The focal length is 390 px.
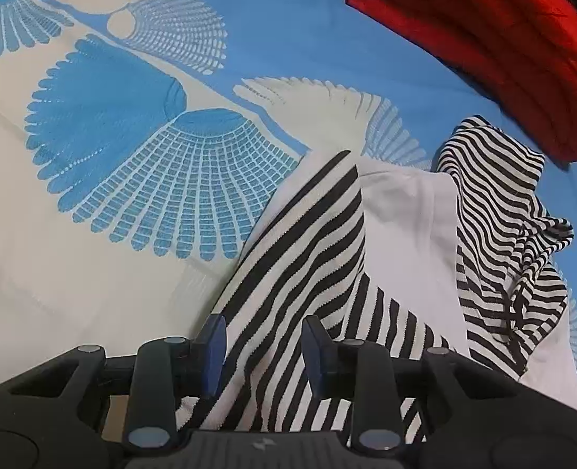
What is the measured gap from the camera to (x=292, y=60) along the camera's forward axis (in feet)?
1.308

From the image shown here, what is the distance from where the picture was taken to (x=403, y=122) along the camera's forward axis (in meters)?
0.432

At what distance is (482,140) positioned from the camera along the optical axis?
436 mm

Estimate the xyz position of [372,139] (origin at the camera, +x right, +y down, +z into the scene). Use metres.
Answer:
(0.087, -0.097, 0.387)

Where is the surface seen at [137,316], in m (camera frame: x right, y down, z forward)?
(-0.089, 0.049, 0.216)

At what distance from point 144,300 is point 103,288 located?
0.026m

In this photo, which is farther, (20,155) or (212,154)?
(212,154)

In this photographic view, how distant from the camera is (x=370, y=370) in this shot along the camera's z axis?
0.087 metres

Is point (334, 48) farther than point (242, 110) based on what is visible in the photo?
Yes

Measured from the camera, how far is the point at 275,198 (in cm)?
29.0

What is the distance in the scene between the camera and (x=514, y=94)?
57.9 centimetres

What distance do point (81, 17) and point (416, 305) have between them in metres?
0.412

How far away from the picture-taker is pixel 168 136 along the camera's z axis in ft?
0.928

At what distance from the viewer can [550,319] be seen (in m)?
0.365

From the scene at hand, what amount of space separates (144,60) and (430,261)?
0.313 m

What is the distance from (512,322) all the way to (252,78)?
1.166 feet

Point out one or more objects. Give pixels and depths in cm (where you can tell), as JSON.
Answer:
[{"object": "striped sleeve", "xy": [303, 266]}, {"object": "rolled red blanket", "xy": [503, 30], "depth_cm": 48.7}]

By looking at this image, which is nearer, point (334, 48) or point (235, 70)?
point (235, 70)
